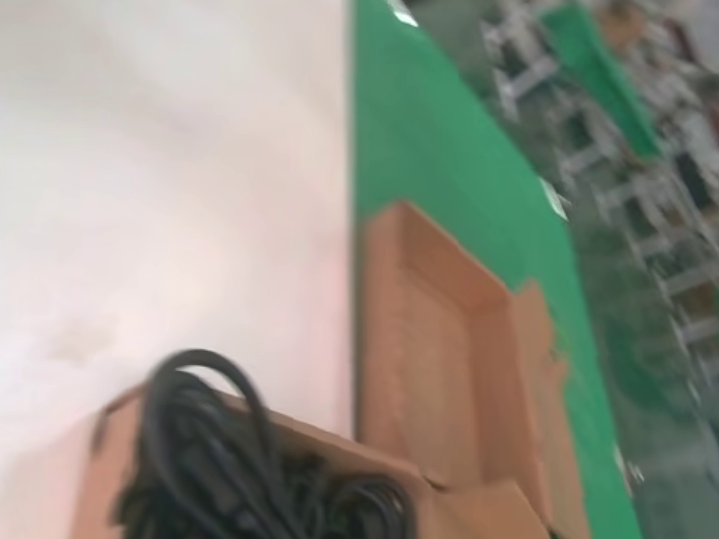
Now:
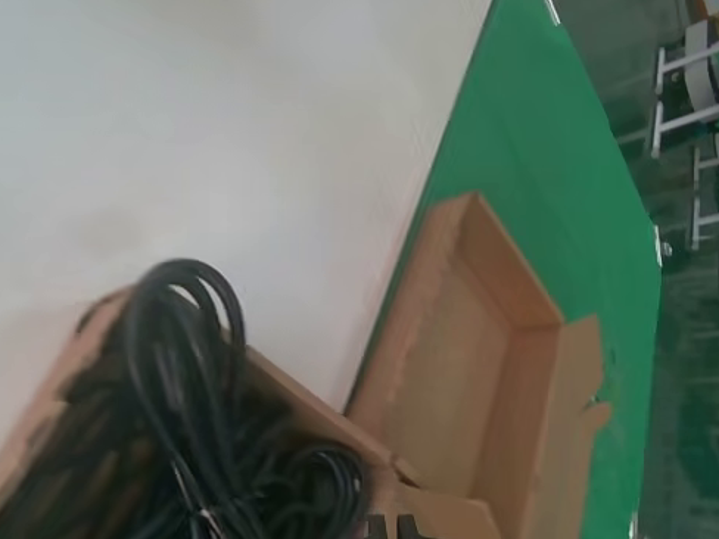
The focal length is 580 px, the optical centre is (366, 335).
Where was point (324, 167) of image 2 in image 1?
[259, 213]
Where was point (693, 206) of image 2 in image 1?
[553, 153]
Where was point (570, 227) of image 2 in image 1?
[480, 204]
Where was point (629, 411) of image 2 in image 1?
[581, 355]
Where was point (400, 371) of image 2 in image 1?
[397, 386]
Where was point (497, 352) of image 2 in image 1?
[460, 339]
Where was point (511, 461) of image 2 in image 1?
[510, 436]
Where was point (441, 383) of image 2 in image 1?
[425, 385]
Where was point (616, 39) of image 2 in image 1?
[441, 20]
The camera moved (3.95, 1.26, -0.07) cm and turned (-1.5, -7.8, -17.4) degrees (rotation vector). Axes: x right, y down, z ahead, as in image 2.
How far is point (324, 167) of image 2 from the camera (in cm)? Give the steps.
Same point in image 1: (259, 213)
Lens distortion: small
Corrected for the turn = (259, 213) rotated by (1.5, 7.8, 17.4) degrees = (381, 184)
Disparity in x = 381 - 324 = 57 px
Pixels from centre = 381 - 366 = 15 px
Depth = (focal length · move right - pixels from centre · move ahead) / disparity = (580 · 3.95 - 15 · (-0.07)) / 57 = (2291 - (-1.05)) / 57 = 2292.05 / 57 = 40.2 cm
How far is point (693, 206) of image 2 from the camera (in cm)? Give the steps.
Same point in image 1: (553, 153)
Lens distortion: small
Corrected for the turn = (553, 153) rotated by (1.5, 7.8, 17.4) degrees = (698, 206)
Disparity in x = 698 - 693 = 5 px, too small to triangulate
Depth ≈ 459.0 cm
